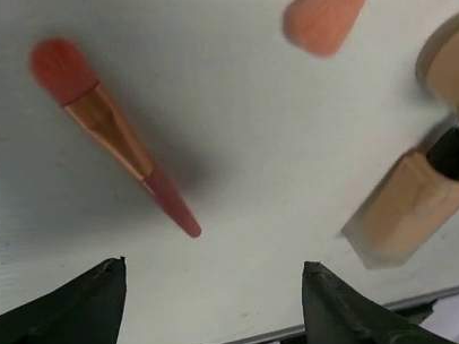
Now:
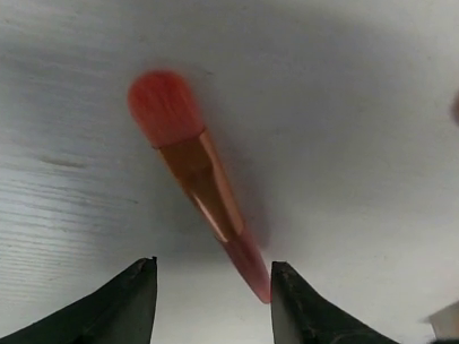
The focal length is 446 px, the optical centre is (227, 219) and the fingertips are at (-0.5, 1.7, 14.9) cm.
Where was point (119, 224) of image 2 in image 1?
[51, 191]
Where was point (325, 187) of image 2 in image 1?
[210, 118]
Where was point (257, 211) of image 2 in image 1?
[165, 152]
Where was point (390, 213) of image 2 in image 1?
[272, 133]
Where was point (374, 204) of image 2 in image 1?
[256, 127]
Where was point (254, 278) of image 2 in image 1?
[181, 216]
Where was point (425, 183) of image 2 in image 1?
[287, 99]
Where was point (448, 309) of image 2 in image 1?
[353, 219]
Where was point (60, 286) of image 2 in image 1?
[15, 269]
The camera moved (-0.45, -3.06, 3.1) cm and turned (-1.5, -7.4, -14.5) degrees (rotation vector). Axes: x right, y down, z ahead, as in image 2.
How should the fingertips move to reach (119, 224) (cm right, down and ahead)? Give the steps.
Same point in image 1: (51, 191)
Lens distortion: small
Corrected for the turn = (51, 191) rotated by (1.5, 7.4, 14.5) degrees = (127, 146)
Parallax in y = 146 − 224 = -78 px
Pixels from centre = 146 − 219 = -73 px
Depth = (focal length × move down − pixels from centre × move ahead) / parallax = (446 × (-3.06) − (-73) × 3.1) / (-78) = (-1364.76 − (-226.3)) / (-78) = -1138.46 / (-78) = 14.6 cm
Right of the camera = (x − centre x) × depth / focal length = (119 − 227) × 14.6 / 446 = -3.5 cm
Down from the camera = (y − centre y) × depth / focal length = (224 − 219) × 14.6 / 446 = 0.2 cm
Offset = (right, down, depth) − fingertips = (-3.5, 0.2, 14.6) − (-0.5, 1.7, 14.9) = (-3.0, -1.5, -0.3) cm
Between the fingers? maybe
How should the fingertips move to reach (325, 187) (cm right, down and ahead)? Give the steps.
Same point in image 1: (210, 118)
Lens distortion: small
Corrected for the turn = (210, 118) rotated by (1.5, 7.4, 14.5) degrees = (295, 111)
Parallax in y = 111 − 187 = -76 px
Pixels from centre = 111 − 219 = -108 px
Depth = (focal length × move down − pixels from centre × move ahead) / parallax = (446 × (-3.06) − (-108) × 3.1) / (-76) = (-1364.76 − (-334.8)) / (-76) = -1029.96 / (-76) = 13.6 cm
Right of the camera = (x − centre x) × depth / focal length = (325 − 227) × 13.6 / 446 = 3.0 cm
Down from the camera = (y − centre y) × depth / focal length = (187 − 219) × 13.6 / 446 = -1.0 cm
Offset = (right, down, depth) − fingertips = (3.0, -1.0, 13.6) − (-0.5, 1.7, 14.9) = (3.5, -2.7, -1.3) cm
Between the fingers? no
